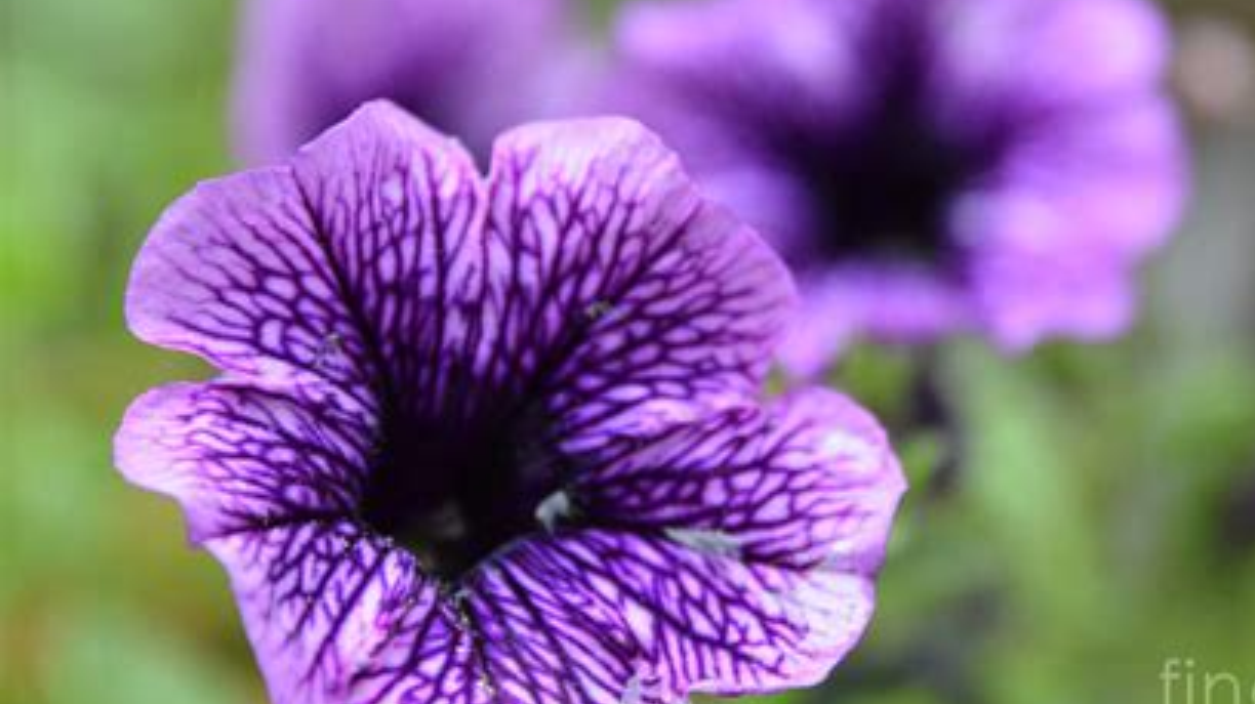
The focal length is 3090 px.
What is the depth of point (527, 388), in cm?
27.4
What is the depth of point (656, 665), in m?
0.26
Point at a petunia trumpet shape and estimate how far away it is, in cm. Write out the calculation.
Location: (924, 115)
Opposite edges: (635, 4), (1170, 232)
Size in the image = sqrt((1170 - 635)**2 + (232 - 4)**2) = 582 px
Real size ~ 6.5 cm
Distance = focal length * real size / size in the image = 3090 * 6.5 / 582 = 34.5 cm
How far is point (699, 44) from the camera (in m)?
0.34
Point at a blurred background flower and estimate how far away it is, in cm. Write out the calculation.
Location: (404, 38)
Opposite edges: (238, 63), (570, 10)
Size in the image = sqrt((570 - 238)**2 + (63 - 10)**2) = 336 px
Real size ~ 4.3 cm
Distance = focal length * real size / size in the image = 3090 * 4.3 / 336 = 39.5 cm
